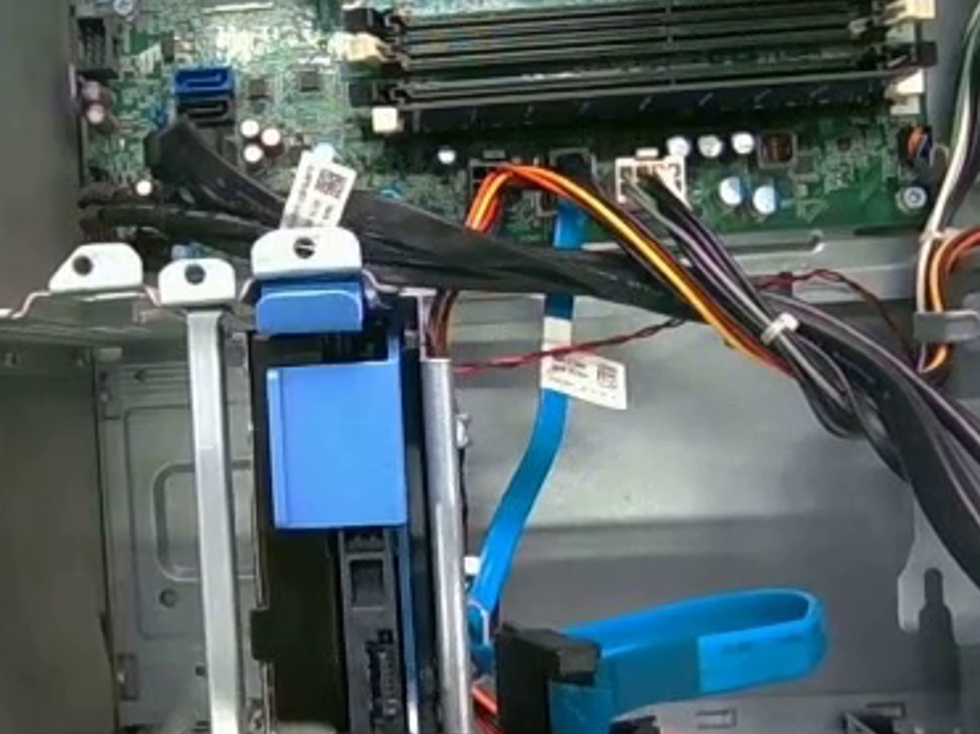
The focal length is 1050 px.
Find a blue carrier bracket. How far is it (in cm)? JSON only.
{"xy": [569, 682], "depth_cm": 18.6}
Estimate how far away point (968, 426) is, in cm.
22.5
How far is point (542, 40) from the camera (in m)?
0.297
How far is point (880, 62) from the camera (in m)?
0.284
